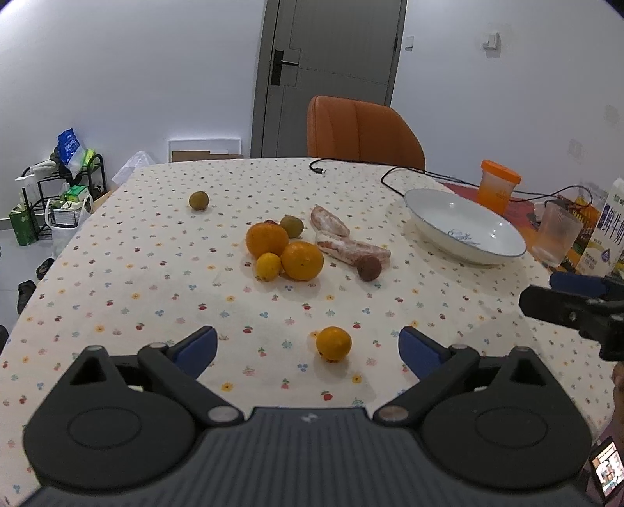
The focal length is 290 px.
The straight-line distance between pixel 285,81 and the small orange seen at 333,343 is 1.747 m.
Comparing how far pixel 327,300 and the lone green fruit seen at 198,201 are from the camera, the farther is the lone green fruit seen at 198,201.
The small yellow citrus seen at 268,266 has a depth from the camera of 0.266 m.
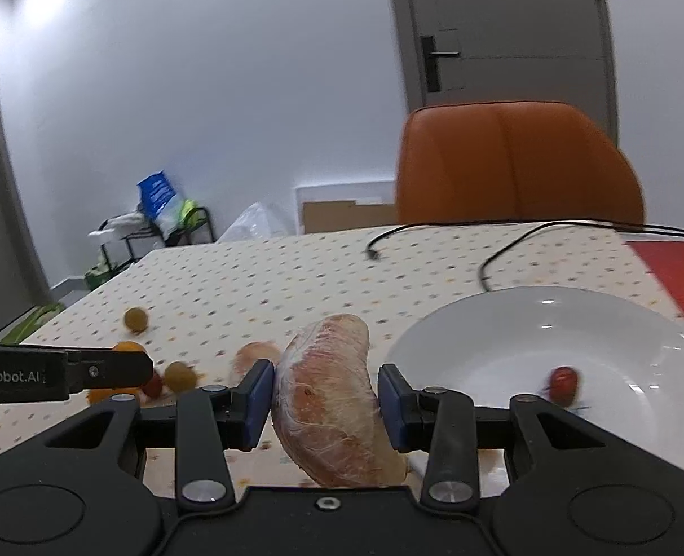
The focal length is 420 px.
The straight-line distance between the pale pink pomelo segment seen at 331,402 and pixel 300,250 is 0.451 m.
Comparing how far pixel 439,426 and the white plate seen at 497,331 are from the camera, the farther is the white plate seen at 497,331.
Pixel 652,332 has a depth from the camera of 0.231 m.
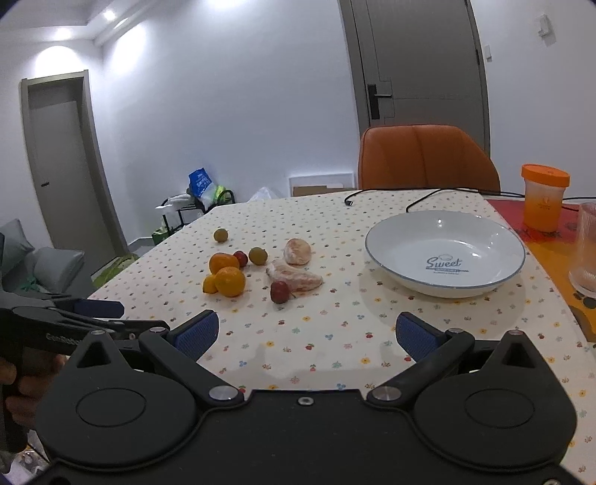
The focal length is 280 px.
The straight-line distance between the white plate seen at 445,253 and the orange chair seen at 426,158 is 0.542 m.
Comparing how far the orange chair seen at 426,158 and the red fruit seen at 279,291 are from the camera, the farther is the orange chair.
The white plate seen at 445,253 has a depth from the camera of 0.349 m.
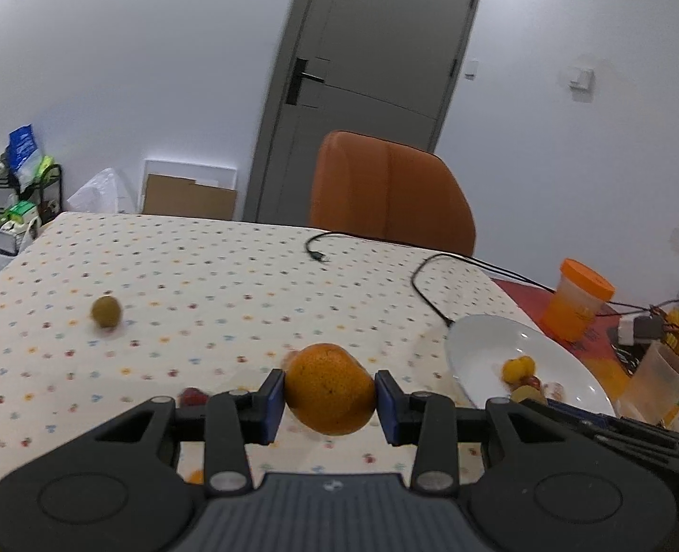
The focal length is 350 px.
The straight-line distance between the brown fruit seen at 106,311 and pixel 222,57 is 1.513 m.
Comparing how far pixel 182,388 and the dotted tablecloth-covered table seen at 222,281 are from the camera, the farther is the dotted tablecloth-covered table seen at 222,281.
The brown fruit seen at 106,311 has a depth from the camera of 0.244 m.
